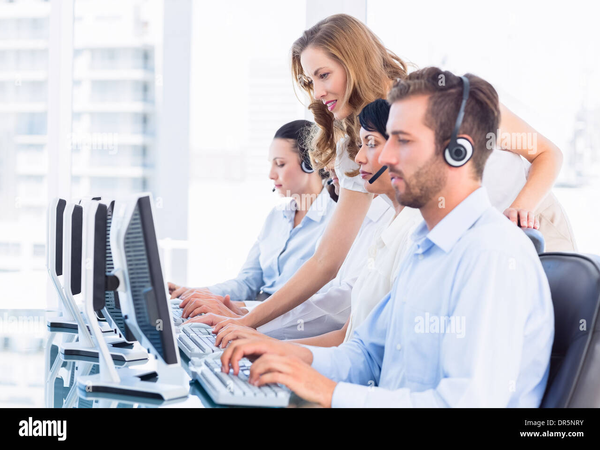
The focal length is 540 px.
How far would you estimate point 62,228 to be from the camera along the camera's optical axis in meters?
1.67

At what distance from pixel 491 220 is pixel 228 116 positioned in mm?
3296

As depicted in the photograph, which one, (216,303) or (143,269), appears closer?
(143,269)

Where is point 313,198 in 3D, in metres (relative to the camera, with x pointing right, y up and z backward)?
(0.06, 0.12, -2.55)

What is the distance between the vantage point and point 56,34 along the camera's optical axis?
348 cm

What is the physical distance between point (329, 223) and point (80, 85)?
3.59 metres

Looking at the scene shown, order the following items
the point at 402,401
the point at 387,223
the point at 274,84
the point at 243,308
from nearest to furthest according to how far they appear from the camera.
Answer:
the point at 402,401 < the point at 387,223 < the point at 243,308 < the point at 274,84

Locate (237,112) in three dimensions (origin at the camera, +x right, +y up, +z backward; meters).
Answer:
(-0.47, 0.85, -4.07)

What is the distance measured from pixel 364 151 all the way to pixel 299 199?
1049 millimetres

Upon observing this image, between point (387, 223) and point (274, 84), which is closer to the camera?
point (387, 223)

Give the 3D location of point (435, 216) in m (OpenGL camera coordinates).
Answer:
(0.27, 0.02, -1.08)

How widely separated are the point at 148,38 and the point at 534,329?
422 cm

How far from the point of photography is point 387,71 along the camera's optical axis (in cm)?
185

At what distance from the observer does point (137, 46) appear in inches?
177

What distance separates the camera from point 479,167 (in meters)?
1.05

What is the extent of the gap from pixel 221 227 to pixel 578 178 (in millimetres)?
2625

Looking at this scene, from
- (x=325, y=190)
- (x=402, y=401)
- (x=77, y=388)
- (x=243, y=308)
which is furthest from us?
(x=325, y=190)

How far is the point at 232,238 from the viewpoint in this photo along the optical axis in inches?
164

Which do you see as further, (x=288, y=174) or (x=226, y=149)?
(x=226, y=149)

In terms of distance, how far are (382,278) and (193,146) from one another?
2.88m

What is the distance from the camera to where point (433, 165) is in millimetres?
1023

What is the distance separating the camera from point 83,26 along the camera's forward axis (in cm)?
434

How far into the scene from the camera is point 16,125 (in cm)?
422
